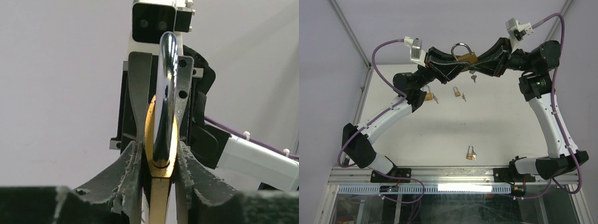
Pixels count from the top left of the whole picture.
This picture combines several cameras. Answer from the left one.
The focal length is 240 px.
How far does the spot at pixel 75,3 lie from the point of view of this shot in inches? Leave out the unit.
26.2
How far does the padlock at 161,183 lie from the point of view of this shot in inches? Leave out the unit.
4.4
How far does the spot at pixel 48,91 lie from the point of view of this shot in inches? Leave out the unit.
27.5
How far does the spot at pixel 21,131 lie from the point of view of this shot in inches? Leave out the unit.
28.2
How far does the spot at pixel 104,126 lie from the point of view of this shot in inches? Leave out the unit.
28.1
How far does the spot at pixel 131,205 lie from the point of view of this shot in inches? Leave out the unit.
3.0
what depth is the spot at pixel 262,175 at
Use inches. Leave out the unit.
14.8
